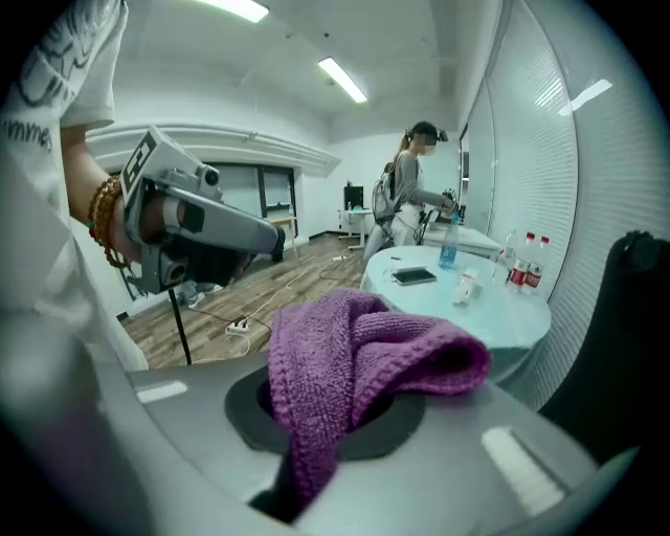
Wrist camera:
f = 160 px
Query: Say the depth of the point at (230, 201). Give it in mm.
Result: 2619 millimetres.
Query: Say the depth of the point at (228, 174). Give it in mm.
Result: 2458 millimetres.
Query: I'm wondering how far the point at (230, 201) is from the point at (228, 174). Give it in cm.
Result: 52.7 centimetres.
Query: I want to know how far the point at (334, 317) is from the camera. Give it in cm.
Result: 8.3 centimetres.
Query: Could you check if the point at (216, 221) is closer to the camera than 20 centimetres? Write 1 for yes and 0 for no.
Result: 1
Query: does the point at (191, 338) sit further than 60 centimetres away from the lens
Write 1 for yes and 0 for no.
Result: 1
